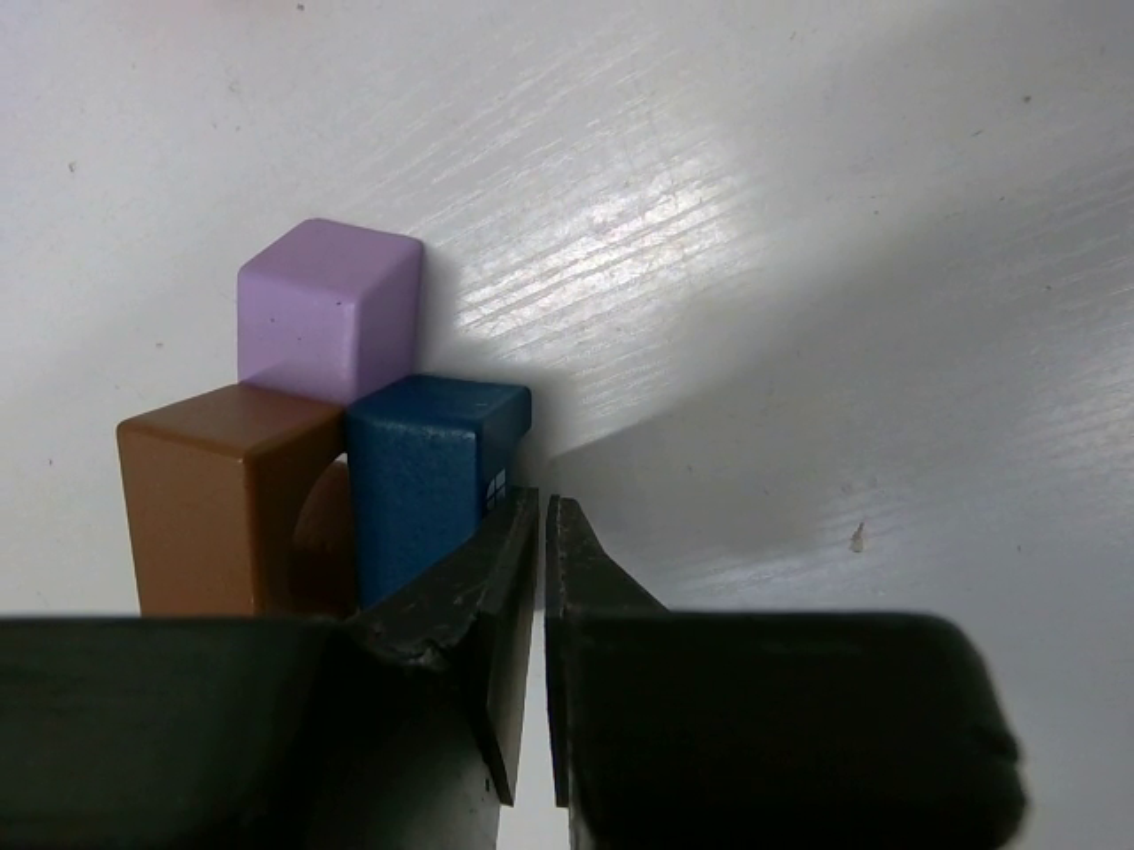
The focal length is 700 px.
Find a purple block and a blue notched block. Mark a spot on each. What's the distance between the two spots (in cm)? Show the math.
Purple block: pixel (328, 296), depth ≈ 13.8 cm
Blue notched block: pixel (431, 441), depth ≈ 13.6 cm
Offset in the image plane ≈ 3.6 cm
Depth offset = 13.8 - 13.6 = 0.2 cm
Total distance = √(offset in the image plane² + depth offset²) = √(3.6² + 0.2²) = 3.6 cm
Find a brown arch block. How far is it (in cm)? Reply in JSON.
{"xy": [222, 468], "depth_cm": 12.0}
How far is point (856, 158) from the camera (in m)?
0.12
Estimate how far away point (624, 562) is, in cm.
16.3
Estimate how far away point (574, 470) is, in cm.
16.0
